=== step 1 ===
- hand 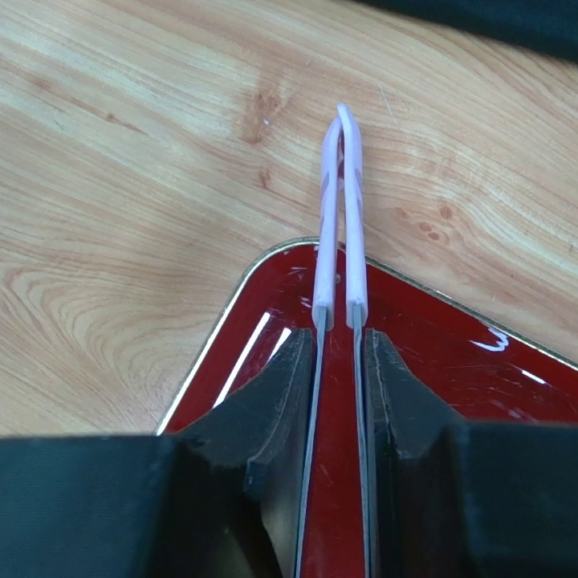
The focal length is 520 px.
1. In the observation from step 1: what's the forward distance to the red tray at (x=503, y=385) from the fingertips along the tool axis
1.6 cm
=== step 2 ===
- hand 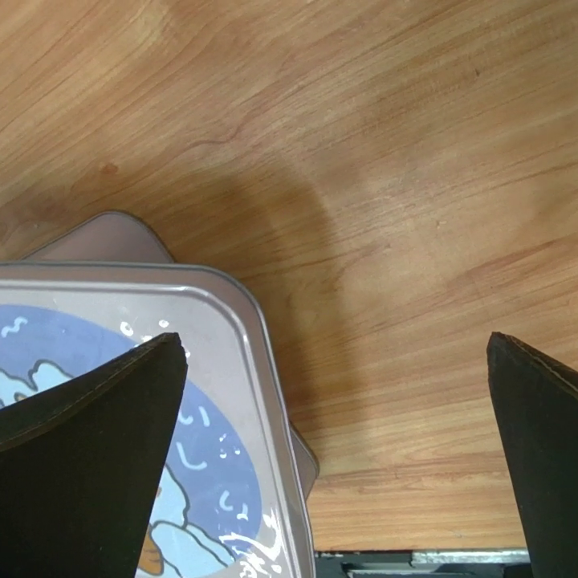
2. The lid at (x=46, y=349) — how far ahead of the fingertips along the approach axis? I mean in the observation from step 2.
2.3 cm
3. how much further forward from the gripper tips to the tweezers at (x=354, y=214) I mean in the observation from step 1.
5.8 cm
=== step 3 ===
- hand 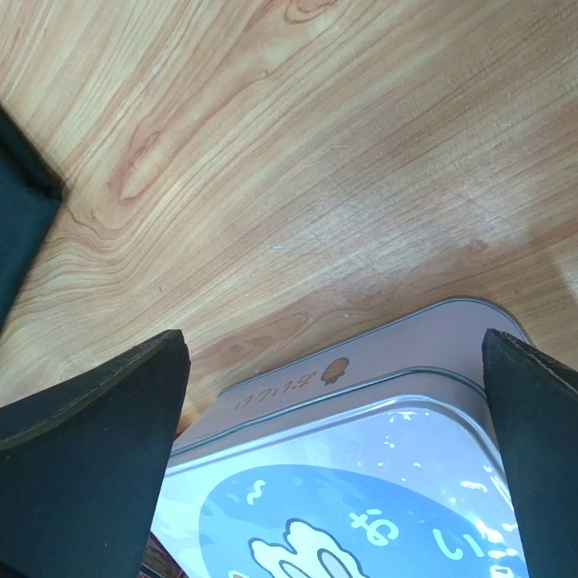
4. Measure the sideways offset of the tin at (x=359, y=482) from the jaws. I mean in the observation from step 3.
Right 0.8 cm
